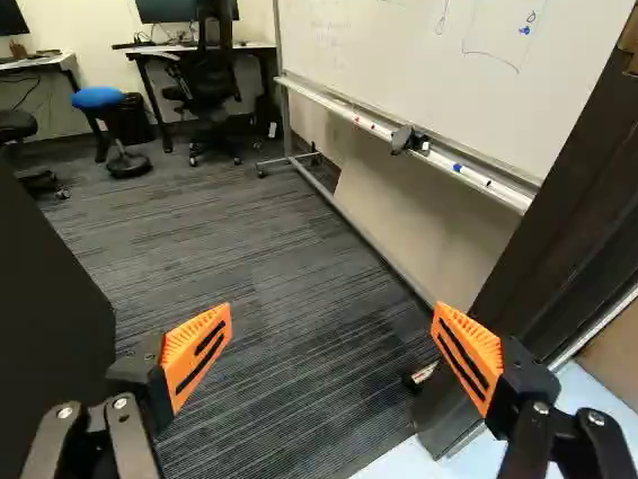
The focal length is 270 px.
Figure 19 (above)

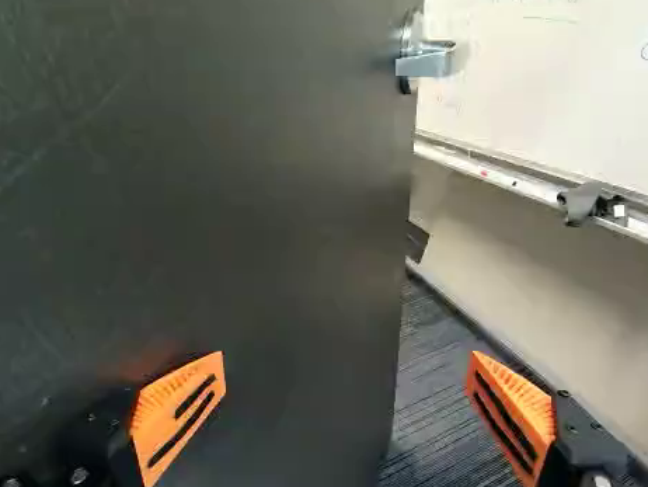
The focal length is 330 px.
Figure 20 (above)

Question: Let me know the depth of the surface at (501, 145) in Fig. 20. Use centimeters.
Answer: 99.2 centimeters

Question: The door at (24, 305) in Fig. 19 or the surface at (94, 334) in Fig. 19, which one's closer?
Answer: the door at (24, 305) in Fig. 19

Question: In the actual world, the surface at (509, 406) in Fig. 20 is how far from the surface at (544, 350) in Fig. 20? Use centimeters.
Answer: 123.1 centimeters

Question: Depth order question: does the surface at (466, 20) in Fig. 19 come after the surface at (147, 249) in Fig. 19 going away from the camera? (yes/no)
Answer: no

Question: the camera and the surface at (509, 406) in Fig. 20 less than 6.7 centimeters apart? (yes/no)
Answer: no

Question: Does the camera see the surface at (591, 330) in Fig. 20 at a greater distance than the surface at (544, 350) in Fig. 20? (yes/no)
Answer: no

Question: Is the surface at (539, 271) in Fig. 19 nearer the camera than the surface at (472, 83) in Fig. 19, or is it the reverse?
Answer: the surface at (539, 271) in Fig. 19

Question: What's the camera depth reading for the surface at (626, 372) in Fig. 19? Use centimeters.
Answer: 82.8 centimeters

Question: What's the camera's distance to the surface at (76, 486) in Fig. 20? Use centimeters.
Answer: 9.3 centimeters

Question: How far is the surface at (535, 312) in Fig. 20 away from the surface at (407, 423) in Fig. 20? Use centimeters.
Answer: 59.0 centimeters

